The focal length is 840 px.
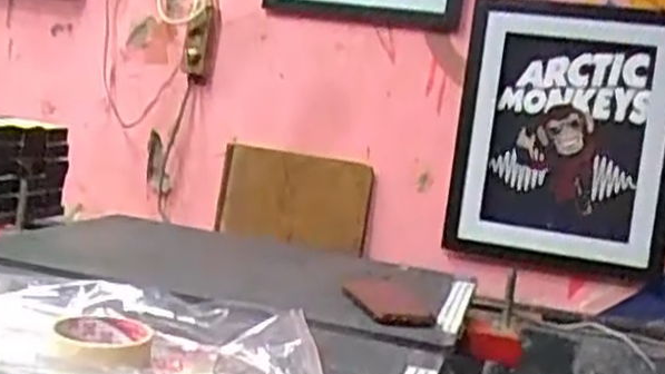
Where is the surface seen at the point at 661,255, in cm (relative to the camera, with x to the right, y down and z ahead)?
(65.8, 13.7, 170.1)

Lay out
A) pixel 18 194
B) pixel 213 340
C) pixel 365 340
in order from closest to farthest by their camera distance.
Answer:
pixel 213 340
pixel 365 340
pixel 18 194

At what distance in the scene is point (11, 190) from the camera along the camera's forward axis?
1452 millimetres

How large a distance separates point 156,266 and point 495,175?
2.564 ft

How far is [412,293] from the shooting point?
130.7cm

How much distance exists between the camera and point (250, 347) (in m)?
0.788

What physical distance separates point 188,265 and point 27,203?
39.3 centimetres

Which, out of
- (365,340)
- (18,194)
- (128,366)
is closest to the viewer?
(128,366)

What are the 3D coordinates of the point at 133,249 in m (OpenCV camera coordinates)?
(-0.314, 0.099, 1.320)

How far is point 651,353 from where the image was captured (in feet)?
5.339

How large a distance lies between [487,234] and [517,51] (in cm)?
38.1

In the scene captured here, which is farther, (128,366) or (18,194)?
(18,194)

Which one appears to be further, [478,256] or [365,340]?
[478,256]

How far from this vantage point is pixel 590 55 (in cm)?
164.0

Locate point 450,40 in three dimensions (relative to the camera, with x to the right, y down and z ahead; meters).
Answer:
(0.240, -0.297, 1.699)

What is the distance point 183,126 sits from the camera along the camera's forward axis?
6.042 feet

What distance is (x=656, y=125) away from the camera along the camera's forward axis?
5.475ft

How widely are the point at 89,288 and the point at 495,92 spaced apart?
3.553 feet

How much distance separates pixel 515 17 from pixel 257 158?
23.54 inches

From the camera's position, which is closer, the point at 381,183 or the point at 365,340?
the point at 365,340

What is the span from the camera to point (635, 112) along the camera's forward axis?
1.674 meters

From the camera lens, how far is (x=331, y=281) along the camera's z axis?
1.327 m

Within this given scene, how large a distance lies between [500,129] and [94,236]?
854 millimetres
